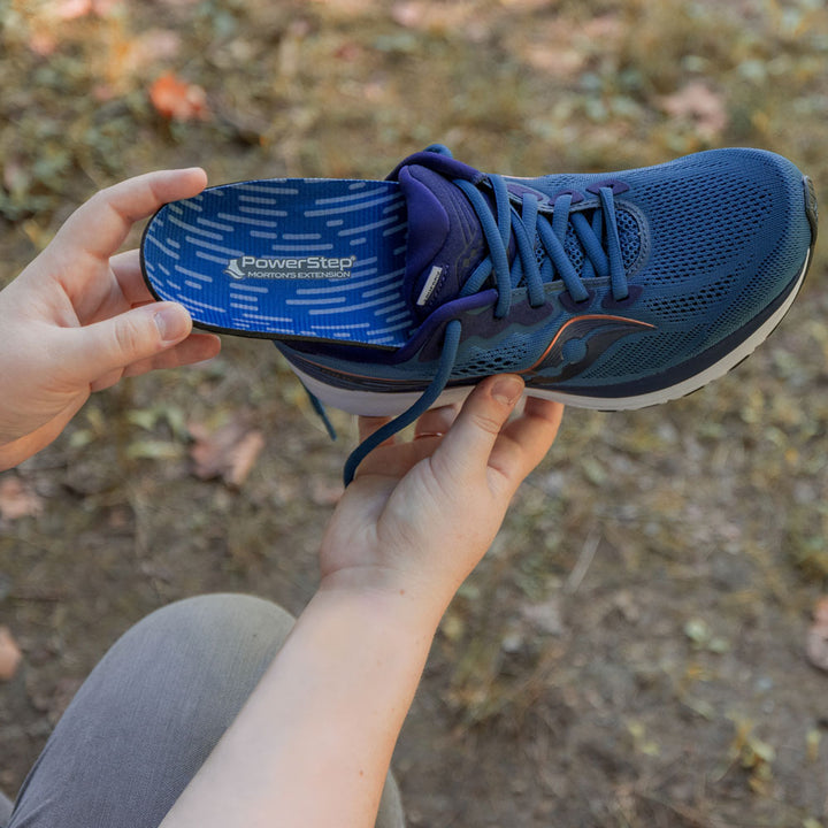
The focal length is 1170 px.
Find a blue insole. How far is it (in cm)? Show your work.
Position in the image: (286, 259)
Edges: (142, 247), (404, 268)
Span in pixels = √((404 − 142)² + (268 − 247)²) = 263 px
Actual span ≈ 12.8 cm
Distance from the camera = focal length × actual span / span in pixels = 1170 × 12.8 / 263 = 56.9 cm
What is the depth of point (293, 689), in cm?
48.3
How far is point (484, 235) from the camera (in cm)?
58.6
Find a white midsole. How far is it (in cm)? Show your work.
Position in the image: (562, 397)
Edges: (323, 401), (788, 309)
Span in pixels = √((788 − 323)² + (401 − 309)²) = 474 px
Actual span ≈ 24.8 cm
Distance from the camera = focal length × actual span / span in pixels = 1170 × 24.8 / 474 = 61.2 cm
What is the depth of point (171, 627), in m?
0.554
